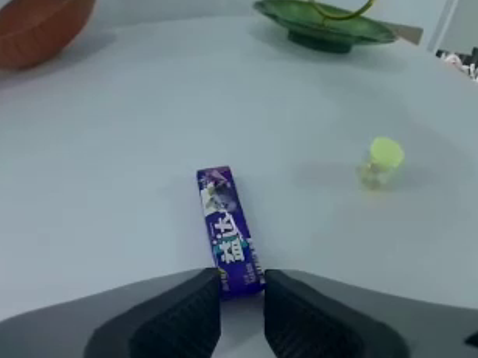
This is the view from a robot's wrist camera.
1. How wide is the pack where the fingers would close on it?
1.9 centimetres
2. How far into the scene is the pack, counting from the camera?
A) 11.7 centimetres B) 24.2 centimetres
A) 11.7 centimetres
